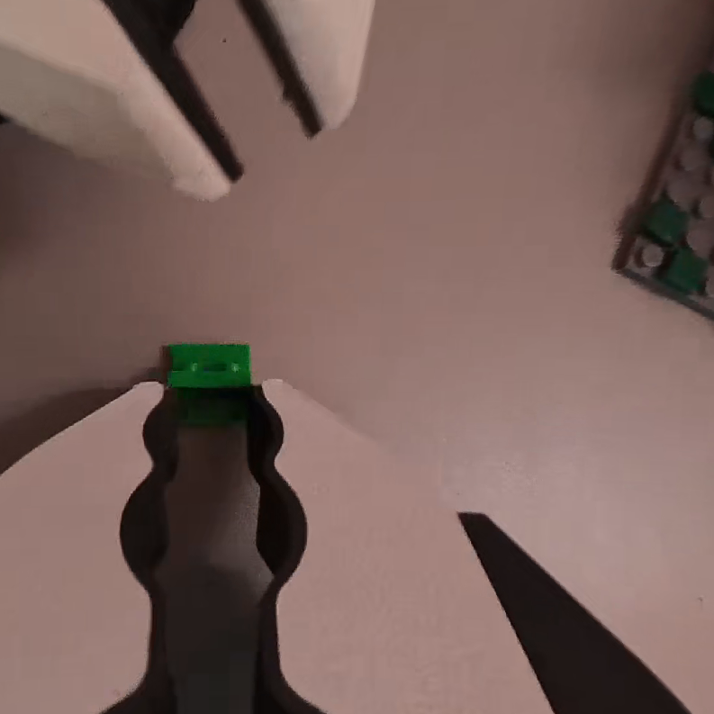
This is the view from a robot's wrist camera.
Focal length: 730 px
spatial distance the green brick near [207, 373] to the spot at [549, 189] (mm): 90
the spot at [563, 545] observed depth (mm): 167
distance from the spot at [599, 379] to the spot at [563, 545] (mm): 38
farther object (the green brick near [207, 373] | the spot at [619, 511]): spot at [619, 511]
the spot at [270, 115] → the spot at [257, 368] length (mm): 55
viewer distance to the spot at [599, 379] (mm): 176
